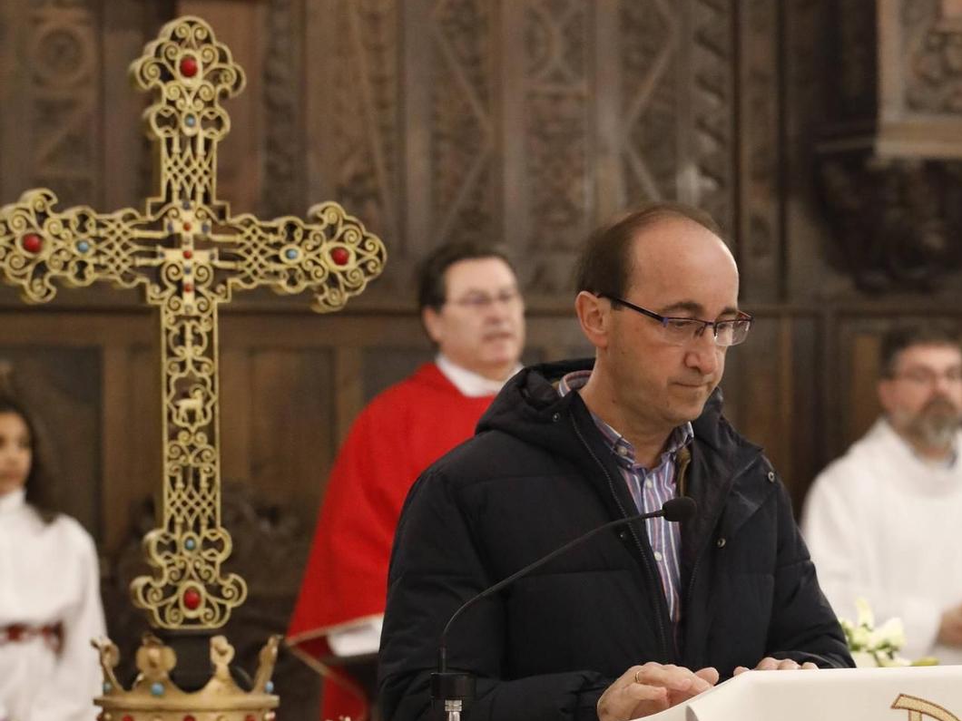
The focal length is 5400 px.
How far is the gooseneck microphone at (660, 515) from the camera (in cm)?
692.8
